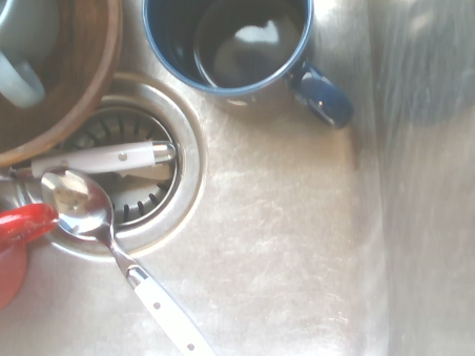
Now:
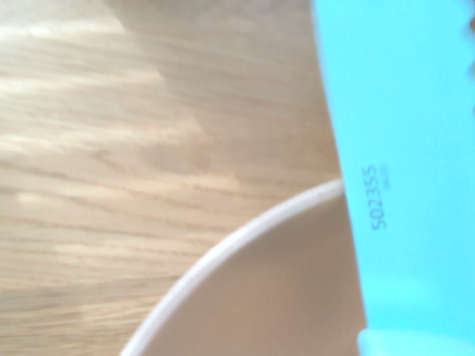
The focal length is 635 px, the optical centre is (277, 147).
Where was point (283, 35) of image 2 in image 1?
out of view
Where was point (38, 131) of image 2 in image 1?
out of view
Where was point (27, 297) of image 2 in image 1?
out of view
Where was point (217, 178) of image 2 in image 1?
out of view
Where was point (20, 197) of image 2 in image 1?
out of view
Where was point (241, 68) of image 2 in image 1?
out of view
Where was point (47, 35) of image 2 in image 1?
out of view
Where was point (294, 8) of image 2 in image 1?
out of view
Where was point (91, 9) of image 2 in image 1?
out of view
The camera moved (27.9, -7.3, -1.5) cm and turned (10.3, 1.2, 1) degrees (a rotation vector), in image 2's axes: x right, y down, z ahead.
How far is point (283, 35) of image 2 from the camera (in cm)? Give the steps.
In image 1: out of view, so can't triangulate
Depth by eye ~ 25.0 cm
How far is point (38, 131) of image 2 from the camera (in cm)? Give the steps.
In image 1: out of view, so can't triangulate
Depth by eye ~ 24.1 cm
